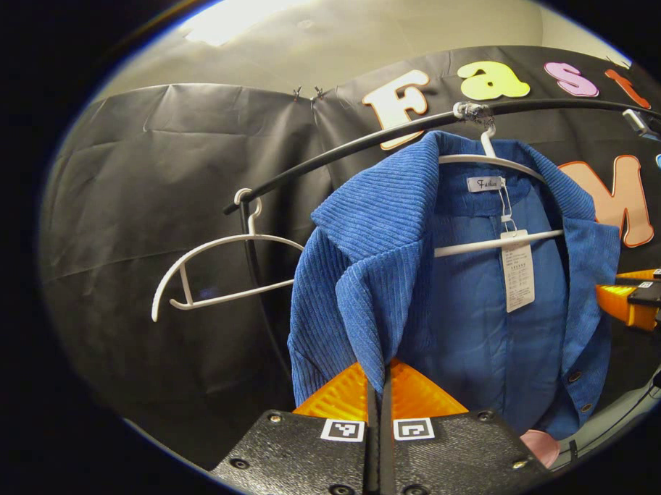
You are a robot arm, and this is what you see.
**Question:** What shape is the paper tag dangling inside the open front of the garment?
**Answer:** A tall, narrow rectangle

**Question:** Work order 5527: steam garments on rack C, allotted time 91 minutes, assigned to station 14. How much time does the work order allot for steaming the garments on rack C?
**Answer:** The work order allots 91 minutes.

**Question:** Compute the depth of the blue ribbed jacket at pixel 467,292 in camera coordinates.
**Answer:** Looks like 171 millimeters.

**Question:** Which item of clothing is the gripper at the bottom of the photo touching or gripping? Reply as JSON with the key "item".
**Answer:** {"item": "blue corduroy jacket"}

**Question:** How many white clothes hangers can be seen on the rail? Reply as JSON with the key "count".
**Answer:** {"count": 2}

